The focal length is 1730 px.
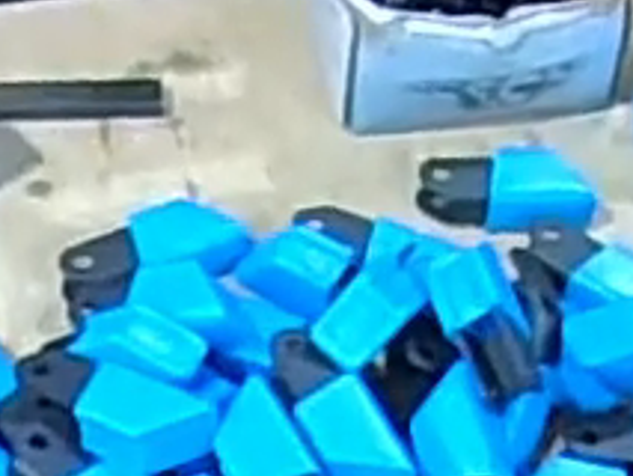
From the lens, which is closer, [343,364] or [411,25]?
[343,364]

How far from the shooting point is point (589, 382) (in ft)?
2.526

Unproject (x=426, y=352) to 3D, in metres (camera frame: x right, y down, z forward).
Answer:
(0.048, 0.049, 0.747)

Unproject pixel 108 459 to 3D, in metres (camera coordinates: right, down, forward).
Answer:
(-0.083, 0.089, 0.701)

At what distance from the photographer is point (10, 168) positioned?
869 mm

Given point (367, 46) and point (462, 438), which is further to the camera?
point (367, 46)

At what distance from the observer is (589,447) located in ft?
2.478

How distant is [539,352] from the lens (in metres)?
0.761

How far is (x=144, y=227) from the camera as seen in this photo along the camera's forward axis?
818 millimetres

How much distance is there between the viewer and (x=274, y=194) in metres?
0.871

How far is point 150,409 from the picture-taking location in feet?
2.334

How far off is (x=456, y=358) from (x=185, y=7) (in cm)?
30.5

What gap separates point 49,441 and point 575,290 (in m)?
0.252

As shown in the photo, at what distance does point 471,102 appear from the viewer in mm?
892

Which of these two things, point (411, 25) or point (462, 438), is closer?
point (462, 438)

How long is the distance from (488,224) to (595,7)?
0.125 metres

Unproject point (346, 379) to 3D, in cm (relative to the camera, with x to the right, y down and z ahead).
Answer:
(1.3, 5.9, 72.9)

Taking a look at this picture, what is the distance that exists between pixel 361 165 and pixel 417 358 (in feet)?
0.572

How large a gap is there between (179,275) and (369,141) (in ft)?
0.570

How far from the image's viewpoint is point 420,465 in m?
0.725

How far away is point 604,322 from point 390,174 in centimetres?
17.0
